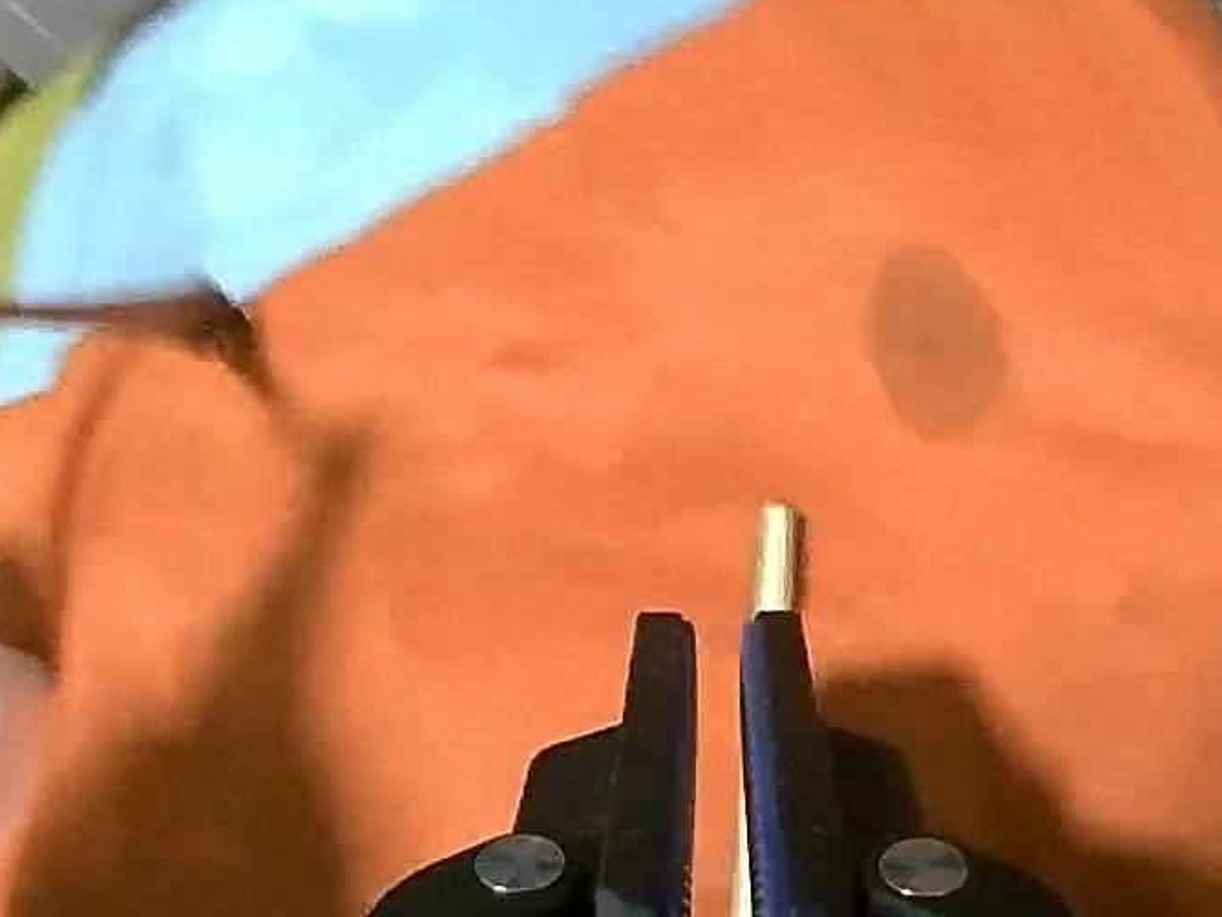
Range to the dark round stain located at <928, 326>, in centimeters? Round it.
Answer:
17 cm, roughly.
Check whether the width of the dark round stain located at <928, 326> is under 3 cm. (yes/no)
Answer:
Yes
